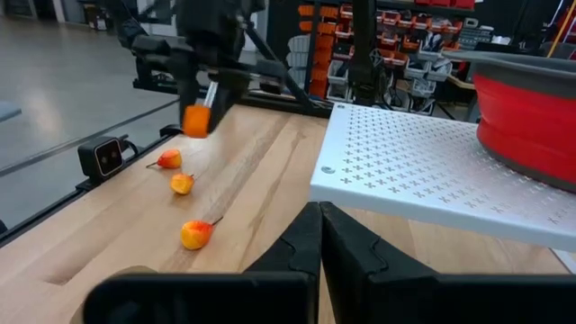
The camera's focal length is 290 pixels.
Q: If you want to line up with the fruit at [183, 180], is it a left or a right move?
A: left
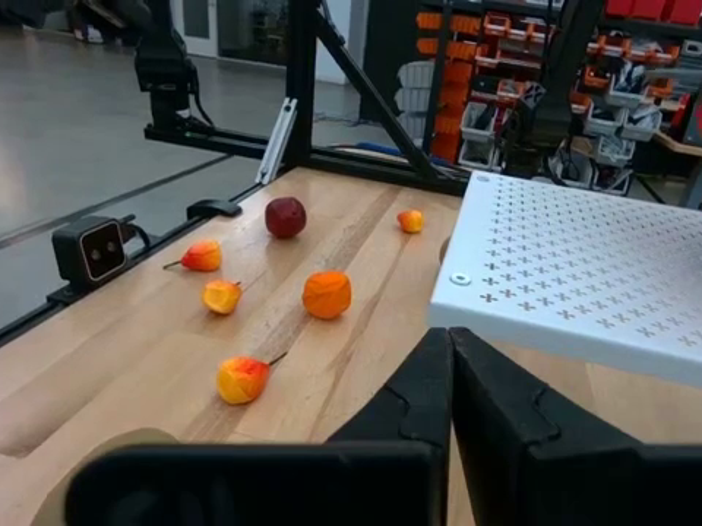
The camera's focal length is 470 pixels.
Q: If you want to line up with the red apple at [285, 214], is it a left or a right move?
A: left
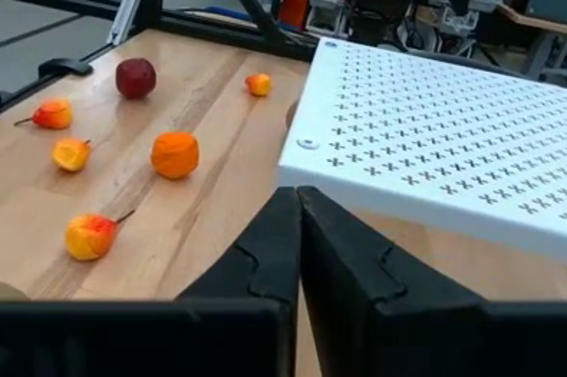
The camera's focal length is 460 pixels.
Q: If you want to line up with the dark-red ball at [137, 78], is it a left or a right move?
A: left
